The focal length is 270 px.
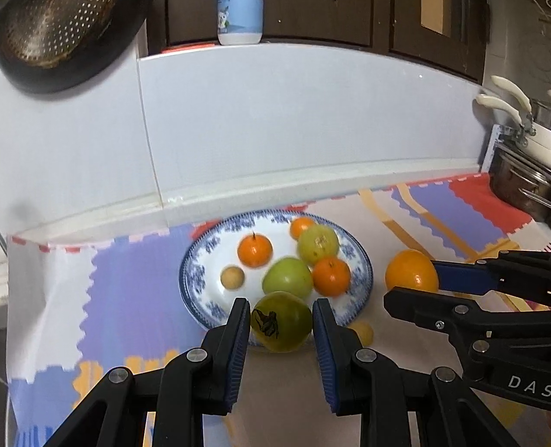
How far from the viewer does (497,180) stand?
47.8cm

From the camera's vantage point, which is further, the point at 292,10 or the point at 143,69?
the point at 292,10

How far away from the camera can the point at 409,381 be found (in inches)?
2.50

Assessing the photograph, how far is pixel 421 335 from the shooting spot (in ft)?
0.742

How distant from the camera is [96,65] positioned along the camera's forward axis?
0.215 m

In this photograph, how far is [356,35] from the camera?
36.3 cm

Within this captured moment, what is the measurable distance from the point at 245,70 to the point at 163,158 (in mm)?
157

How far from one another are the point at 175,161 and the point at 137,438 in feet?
1.098

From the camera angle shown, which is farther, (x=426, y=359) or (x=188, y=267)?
(x=188, y=267)

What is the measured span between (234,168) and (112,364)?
29.4 centimetres

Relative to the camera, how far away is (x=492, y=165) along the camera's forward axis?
490 millimetres

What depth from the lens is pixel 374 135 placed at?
41.1 centimetres

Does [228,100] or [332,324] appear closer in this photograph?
[332,324]

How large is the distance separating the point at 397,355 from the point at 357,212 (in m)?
0.242

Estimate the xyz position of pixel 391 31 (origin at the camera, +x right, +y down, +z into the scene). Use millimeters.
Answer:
(214, -368, 372)

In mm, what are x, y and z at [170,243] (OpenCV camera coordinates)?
(-144, 26, 344)

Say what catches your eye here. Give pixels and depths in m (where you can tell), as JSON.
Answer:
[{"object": "small yellow fruit", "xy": [363, 332]}, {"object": "colander", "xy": [55, 5]}, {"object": "white backsplash ledge", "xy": [284, 187], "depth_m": 0.397}, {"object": "orange", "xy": [410, 271], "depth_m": 0.134}, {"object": "blue-patterned plate", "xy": [193, 278], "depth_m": 0.286}]

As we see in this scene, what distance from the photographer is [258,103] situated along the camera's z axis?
0.327 metres
